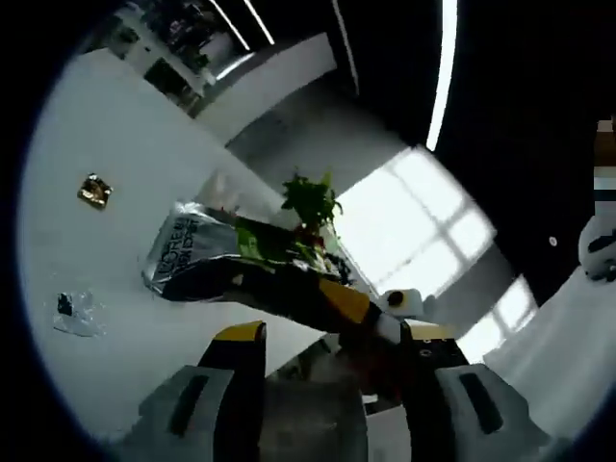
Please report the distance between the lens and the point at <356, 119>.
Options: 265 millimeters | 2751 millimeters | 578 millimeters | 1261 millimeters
2751 millimeters
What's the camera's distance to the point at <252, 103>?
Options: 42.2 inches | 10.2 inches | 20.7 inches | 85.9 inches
85.9 inches
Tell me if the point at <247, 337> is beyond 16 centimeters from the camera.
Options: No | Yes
No
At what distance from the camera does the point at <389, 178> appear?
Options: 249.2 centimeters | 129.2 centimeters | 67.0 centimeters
249.2 centimeters
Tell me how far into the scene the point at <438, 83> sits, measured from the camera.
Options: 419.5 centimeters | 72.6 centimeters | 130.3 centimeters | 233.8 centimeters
130.3 centimeters
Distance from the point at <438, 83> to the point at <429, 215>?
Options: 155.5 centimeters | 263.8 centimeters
155.5 centimeters
